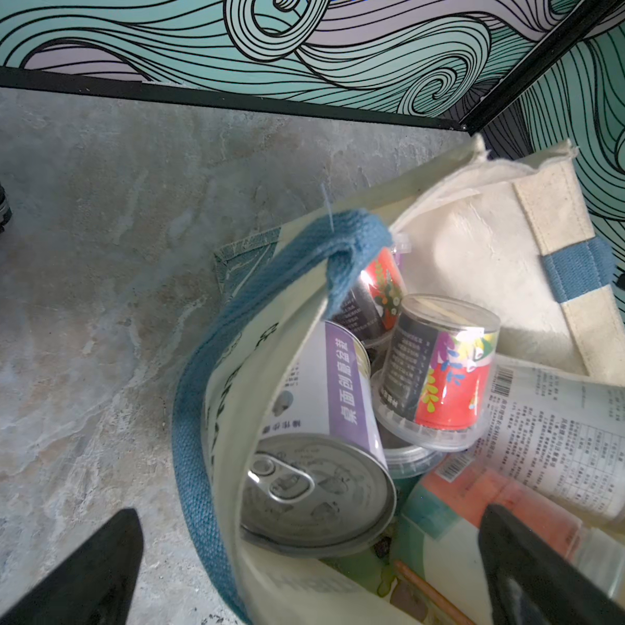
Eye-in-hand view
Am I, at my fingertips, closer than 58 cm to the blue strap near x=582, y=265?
Yes.
